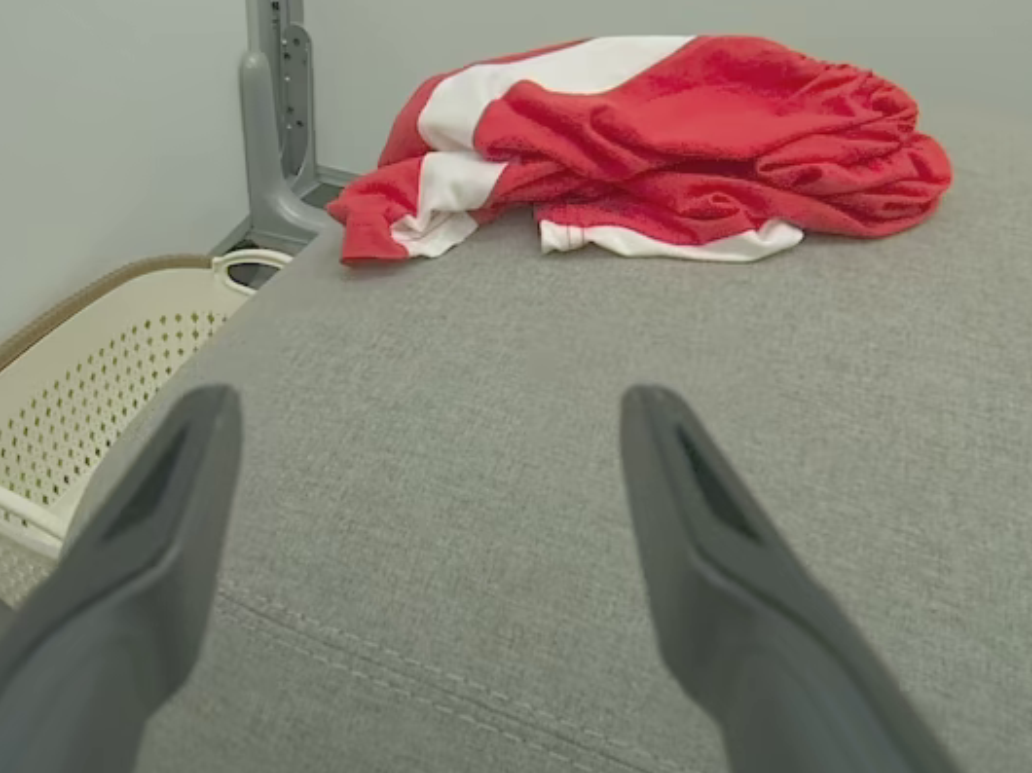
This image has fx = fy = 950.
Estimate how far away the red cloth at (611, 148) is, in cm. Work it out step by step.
True span ≈ 24.2 cm
Endpoints: (384, 150), (939, 147)
Apparent span = sqrt((939 - 384)^2 + (150 - 147)^2) = 555 px
Distance = focal length * true span / apparent span = 950 * 24.2 / 555 = 41.4 cm
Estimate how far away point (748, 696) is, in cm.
7.6
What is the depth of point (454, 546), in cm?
28.0
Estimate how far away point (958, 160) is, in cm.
45.8
